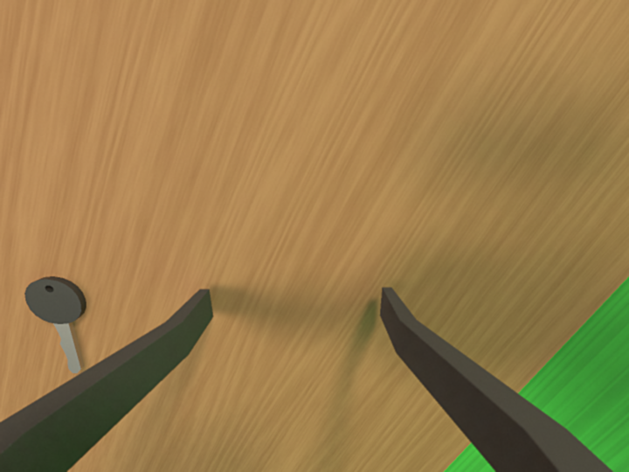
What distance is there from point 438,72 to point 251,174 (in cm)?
9.0

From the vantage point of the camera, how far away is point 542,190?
4.66 inches

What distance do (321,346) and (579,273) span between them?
14.8 centimetres

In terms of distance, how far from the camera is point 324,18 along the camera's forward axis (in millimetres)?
94

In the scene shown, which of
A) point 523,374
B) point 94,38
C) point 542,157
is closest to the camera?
point 94,38

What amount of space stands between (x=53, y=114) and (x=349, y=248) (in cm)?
13.9

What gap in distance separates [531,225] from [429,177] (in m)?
0.061

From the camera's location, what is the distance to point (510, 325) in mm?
142

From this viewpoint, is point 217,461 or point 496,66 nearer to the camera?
point 496,66

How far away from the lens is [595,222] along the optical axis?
12.5cm

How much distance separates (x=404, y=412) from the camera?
160mm

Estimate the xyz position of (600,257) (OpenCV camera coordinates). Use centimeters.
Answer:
(15.4, 1.2, 13.1)

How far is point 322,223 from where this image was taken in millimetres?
119

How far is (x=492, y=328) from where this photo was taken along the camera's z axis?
0.142 metres

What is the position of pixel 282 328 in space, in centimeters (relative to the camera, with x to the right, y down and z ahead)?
(-1.8, 5.2, 13.6)

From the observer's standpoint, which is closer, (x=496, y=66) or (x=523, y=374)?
(x=496, y=66)

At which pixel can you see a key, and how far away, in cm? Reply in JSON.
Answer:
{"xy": [59, 311], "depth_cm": 12.4}

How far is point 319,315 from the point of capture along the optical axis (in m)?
0.135
